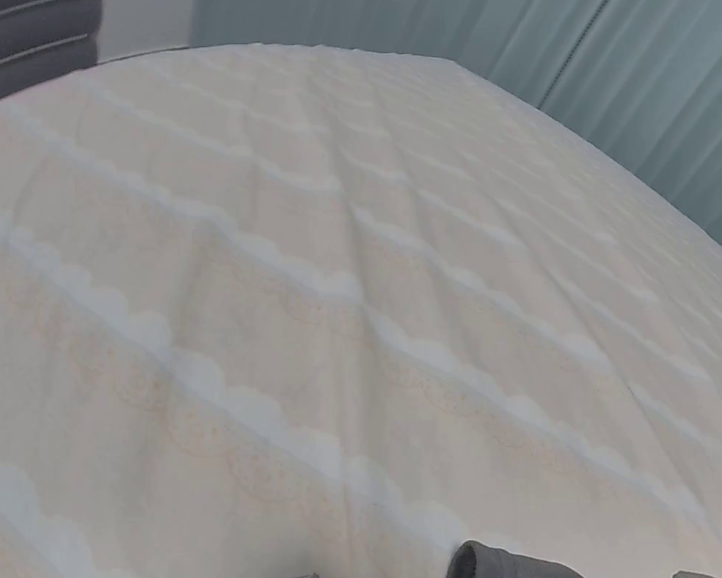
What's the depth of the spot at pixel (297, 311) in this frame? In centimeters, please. About 18.4 centimeters from the camera.
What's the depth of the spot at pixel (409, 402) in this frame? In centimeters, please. That's 15.9 centimeters.
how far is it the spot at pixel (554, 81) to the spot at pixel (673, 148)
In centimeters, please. Straight line: 47.9 centimeters.
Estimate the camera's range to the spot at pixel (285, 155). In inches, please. 11.7 inches from the camera.
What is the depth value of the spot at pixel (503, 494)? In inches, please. That's 5.2 inches.
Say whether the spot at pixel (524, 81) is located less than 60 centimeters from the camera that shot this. No
